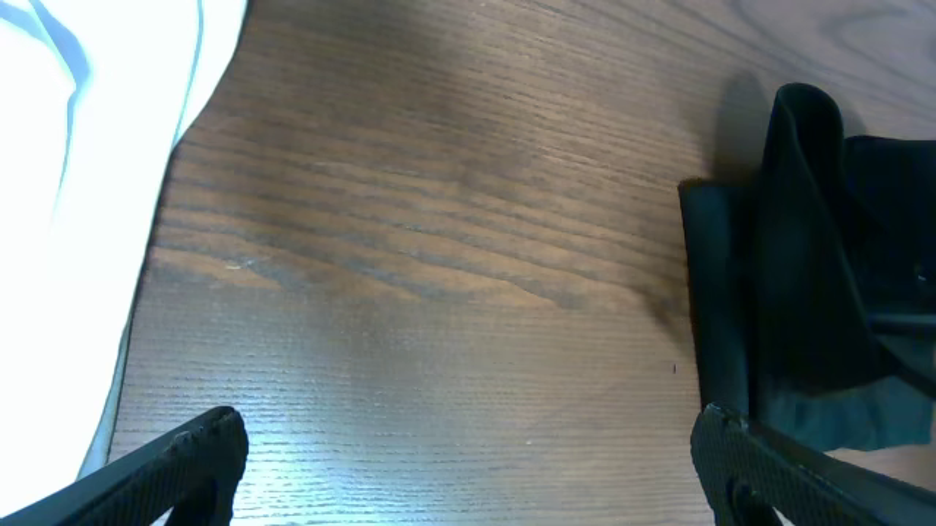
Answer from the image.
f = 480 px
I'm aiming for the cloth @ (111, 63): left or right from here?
For the cloth @ (111, 63), it's left.
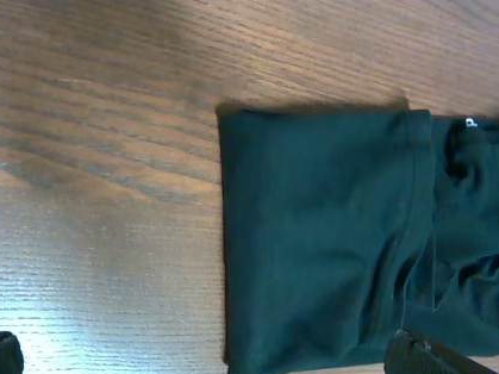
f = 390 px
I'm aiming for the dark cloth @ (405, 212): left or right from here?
For the dark cloth @ (405, 212), it's right.
